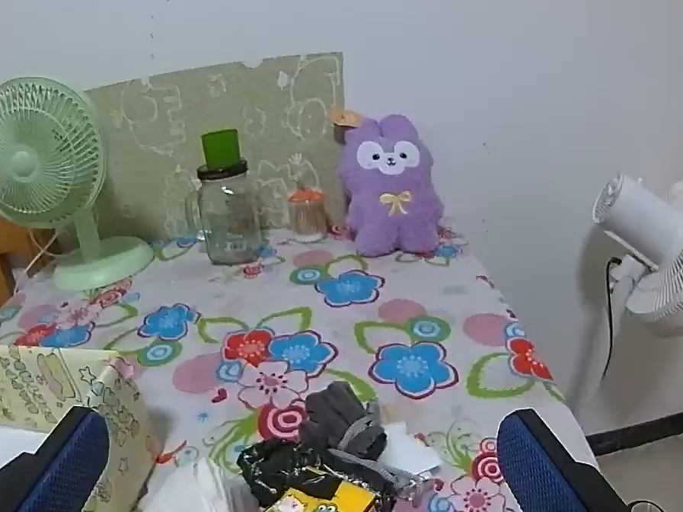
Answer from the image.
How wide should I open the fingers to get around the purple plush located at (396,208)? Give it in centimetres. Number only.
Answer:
11.8
